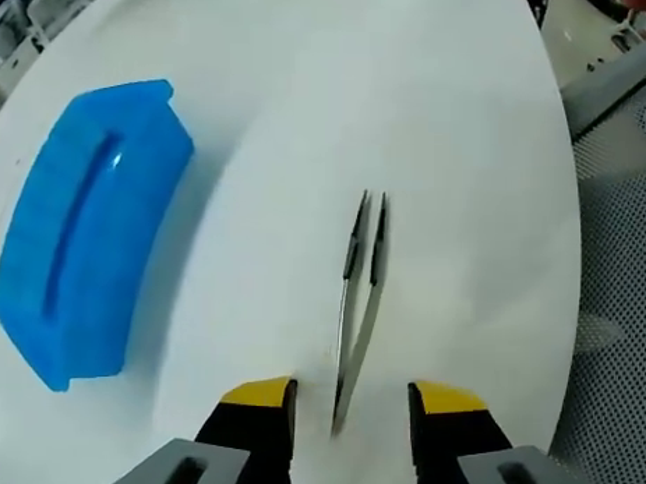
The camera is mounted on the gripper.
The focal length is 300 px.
(1) Out of the spot at pixel (x=512, y=11) and the spot at pixel (x=187, y=229), which is closer in?
Solution: The spot at pixel (x=187, y=229)
(2) How far away from the viewer does the spot at pixel (x=441, y=138) sit? (in inches)
Solution: Approximately 6.3 in
(3) Is distance camera to the spot at pixel (x=306, y=455) smaller than 10 in? Yes or no?
Solution: Yes
